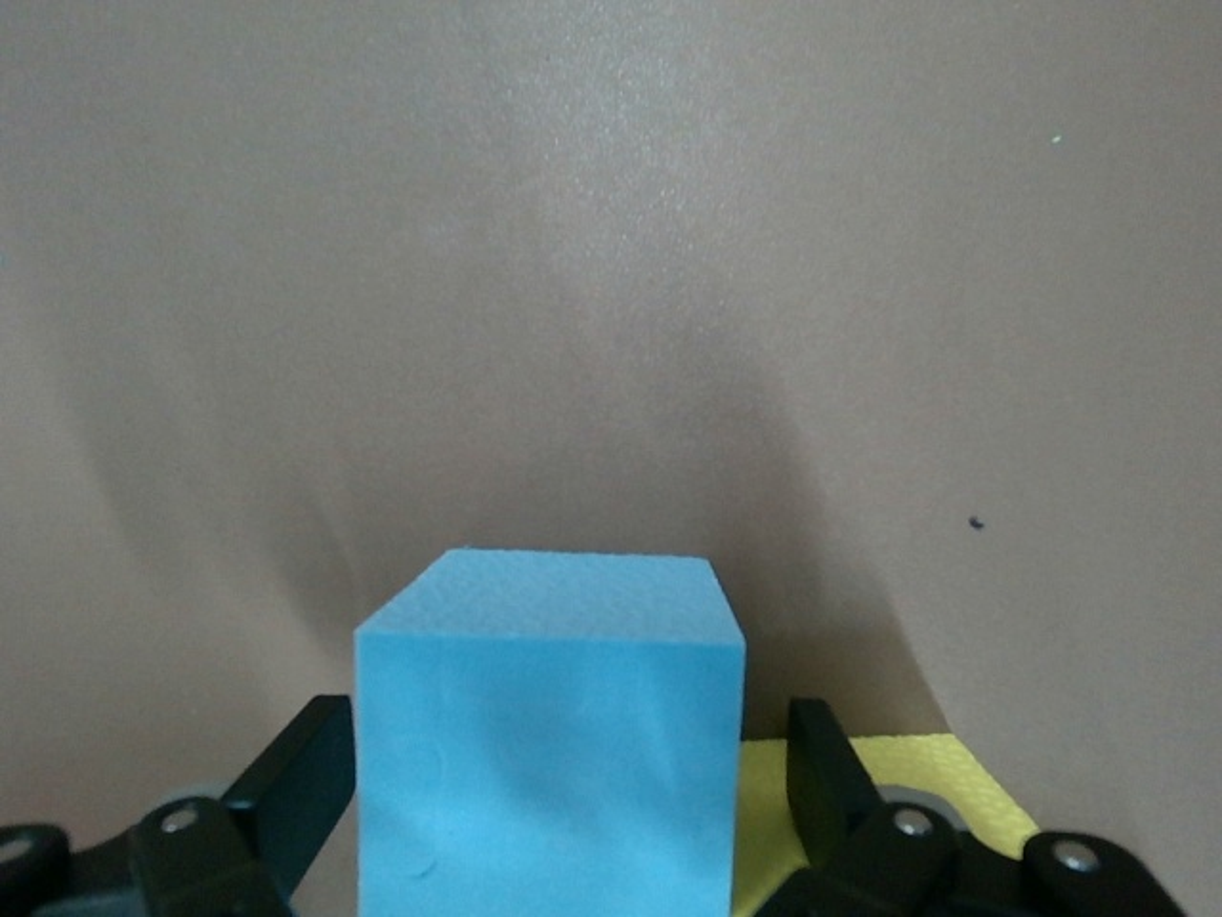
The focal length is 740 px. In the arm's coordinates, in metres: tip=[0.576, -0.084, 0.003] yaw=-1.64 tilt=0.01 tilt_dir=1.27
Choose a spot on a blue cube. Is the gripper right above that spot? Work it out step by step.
Blue cube: pixel (548, 747)
Where the gripper would land: (570, 746)
Offset right in the image ≈ 0.001 m
Offset up in the image ≈ 0.023 m
Image right, in the arm's axes = (cos(yaw), sin(yaw)) = (cos(-1.64), sin(-1.64)) = (-0.069, -0.998)
Image up, in the arm's axes = (-sin(yaw), cos(yaw)) = (0.998, -0.069)
Move = offset right × image right + offset up × image up = 0.001 × (-0.069, -0.998) + 0.023 × (0.998, -0.069) = (0.023, -0.003) m
New position = tip + move = (0.576, -0.084) + (0.023, -0.003) = (0.599, -0.087) m
Length of the move = √(0.023² + (-0.003)²) = 0.023 m
Lined up (within 0.02 m)? 0.023 ≥ 0.02, so no
